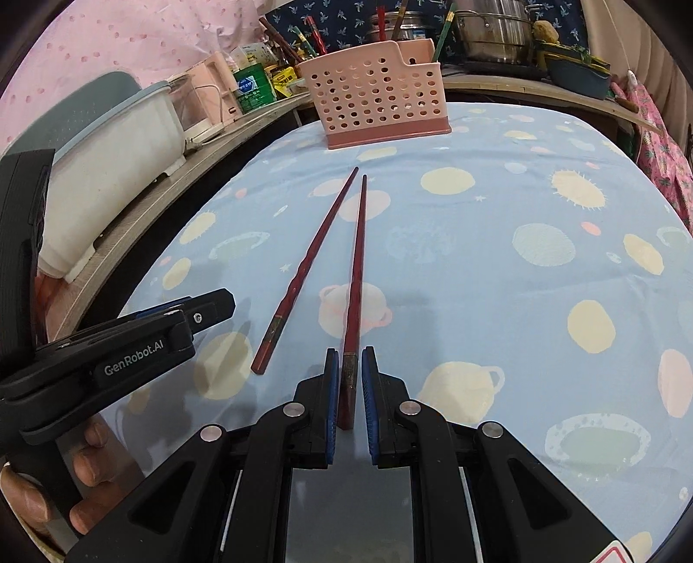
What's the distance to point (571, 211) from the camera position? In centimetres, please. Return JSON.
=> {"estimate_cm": 15.8}
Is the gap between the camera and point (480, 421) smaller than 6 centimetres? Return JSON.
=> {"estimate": false}
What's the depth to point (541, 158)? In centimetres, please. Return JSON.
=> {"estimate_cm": 21.5}
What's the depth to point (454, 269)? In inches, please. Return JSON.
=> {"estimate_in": 6.2}
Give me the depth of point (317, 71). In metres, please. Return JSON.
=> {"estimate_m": 0.268}
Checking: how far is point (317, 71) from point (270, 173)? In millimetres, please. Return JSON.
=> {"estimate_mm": 166}
